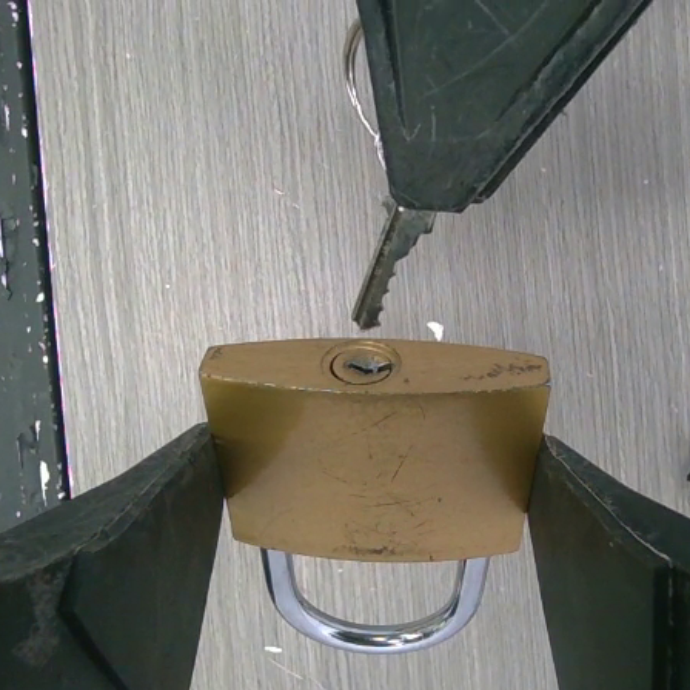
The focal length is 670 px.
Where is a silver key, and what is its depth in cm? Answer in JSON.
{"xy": [407, 227], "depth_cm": 11.3}
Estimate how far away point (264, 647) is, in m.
0.344
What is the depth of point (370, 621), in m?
0.346
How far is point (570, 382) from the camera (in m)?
0.344
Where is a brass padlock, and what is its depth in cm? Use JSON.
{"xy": [375, 432], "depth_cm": 12.7}
